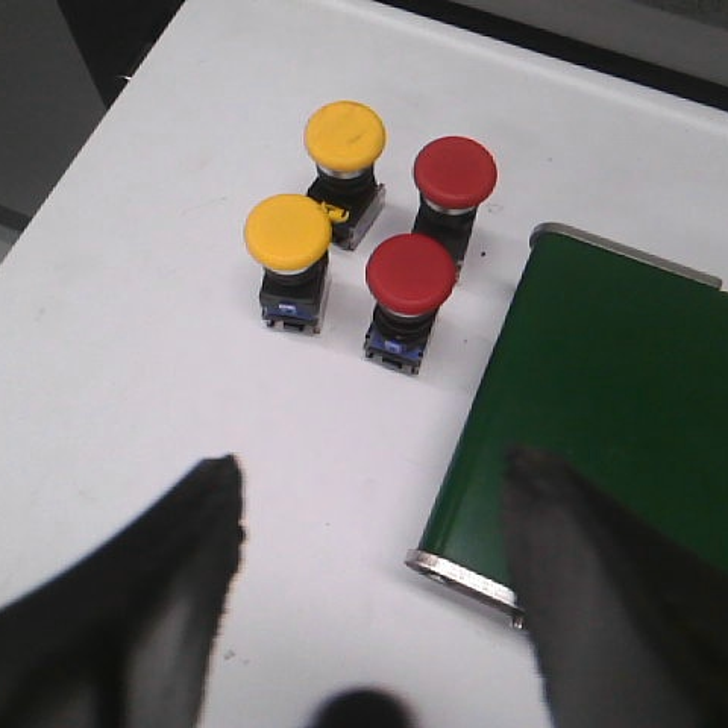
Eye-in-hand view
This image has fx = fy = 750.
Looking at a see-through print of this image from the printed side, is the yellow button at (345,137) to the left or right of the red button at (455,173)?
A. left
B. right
A
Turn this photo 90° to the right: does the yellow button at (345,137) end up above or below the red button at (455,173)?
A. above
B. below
A
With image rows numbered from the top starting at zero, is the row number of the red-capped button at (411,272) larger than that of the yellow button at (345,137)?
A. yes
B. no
A
